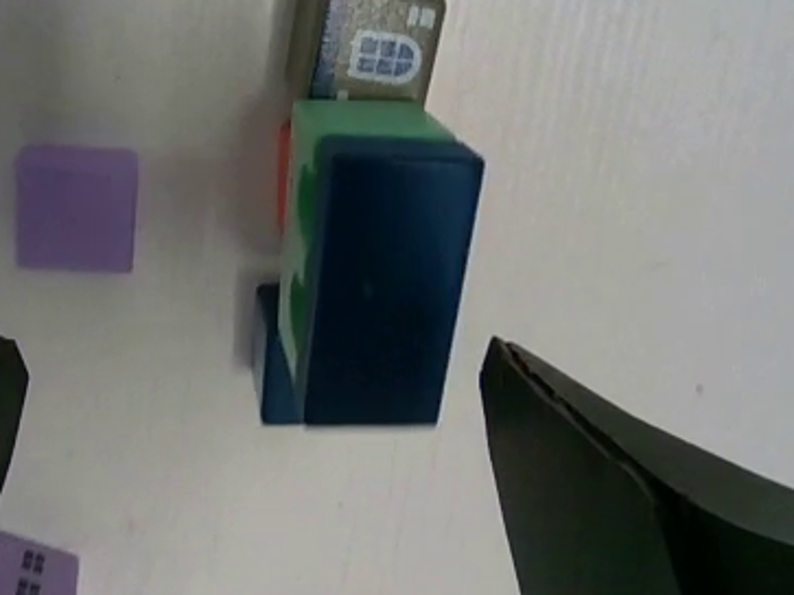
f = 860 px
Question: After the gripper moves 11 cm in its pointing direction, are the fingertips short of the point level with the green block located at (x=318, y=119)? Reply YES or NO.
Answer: NO.

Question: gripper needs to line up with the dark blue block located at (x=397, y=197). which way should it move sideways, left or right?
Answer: Right.

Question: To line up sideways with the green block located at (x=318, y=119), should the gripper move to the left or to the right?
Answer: Right.

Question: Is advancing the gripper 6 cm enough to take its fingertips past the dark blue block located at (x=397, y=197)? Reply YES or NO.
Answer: YES.

